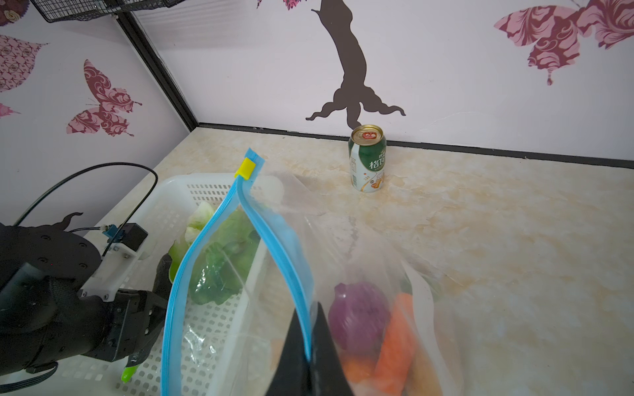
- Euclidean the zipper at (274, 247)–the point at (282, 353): 3.1 cm
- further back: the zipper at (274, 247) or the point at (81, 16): the point at (81, 16)
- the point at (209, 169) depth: 60.5 cm
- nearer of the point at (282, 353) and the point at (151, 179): the point at (282, 353)
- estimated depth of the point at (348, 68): 49.2 cm
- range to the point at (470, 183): 41.1 cm
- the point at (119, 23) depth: 58.7 cm
